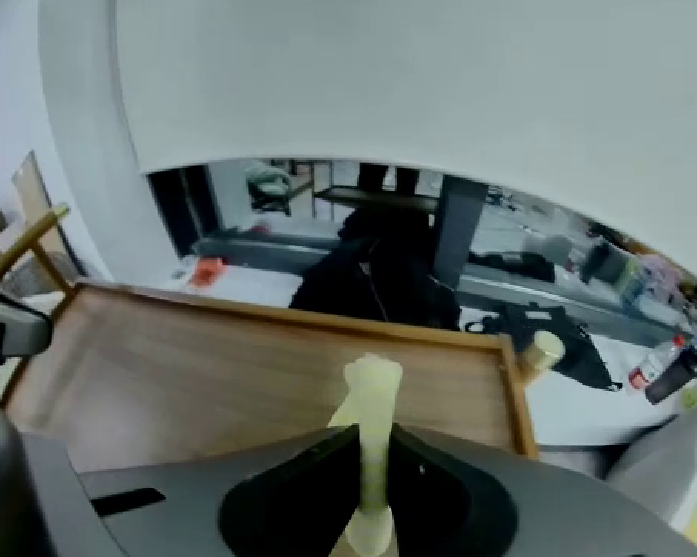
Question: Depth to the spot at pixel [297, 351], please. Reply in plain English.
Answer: It's roughly 0.190 m from the lens.

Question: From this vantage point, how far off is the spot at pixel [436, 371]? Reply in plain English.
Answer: Depth: 0.168 m.

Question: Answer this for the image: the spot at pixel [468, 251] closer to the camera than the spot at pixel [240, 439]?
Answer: no

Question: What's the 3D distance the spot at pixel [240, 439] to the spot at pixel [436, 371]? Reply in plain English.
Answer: About 0.158 m.

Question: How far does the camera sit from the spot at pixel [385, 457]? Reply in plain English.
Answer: About 0.082 m from the camera.

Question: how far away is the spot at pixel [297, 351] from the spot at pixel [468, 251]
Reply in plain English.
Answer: Around 0.443 m, point to point.

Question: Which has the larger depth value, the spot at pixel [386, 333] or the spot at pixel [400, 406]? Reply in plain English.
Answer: I'd go with the spot at pixel [386, 333].

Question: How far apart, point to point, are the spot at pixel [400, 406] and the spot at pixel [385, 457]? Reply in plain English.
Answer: Close to 0.072 m.

